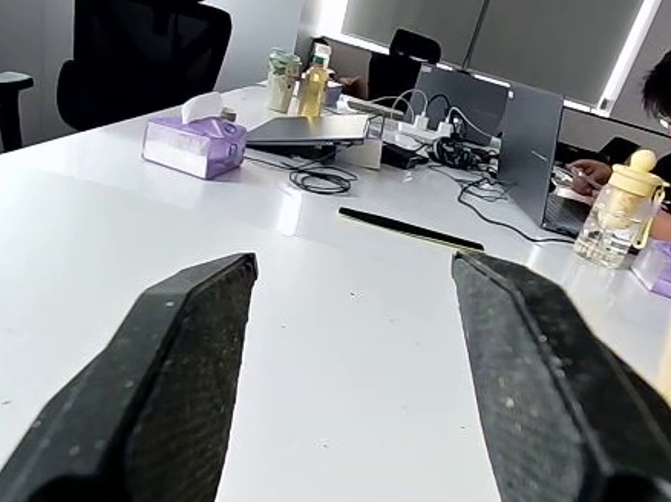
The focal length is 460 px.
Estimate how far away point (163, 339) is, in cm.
6.4
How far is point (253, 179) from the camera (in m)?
0.681
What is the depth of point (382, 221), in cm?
65.6
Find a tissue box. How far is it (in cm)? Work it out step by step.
Location: (206, 147)
Endpoints: (193, 174), (195, 121)
Size in the image = √((195 - 193)² + (174 - 121)²) = 53 px
Actual size ≈ 7.2 cm
Depth = focal length × actual size / size in the image = 460 × 7.2 / 53 = 62.5 cm
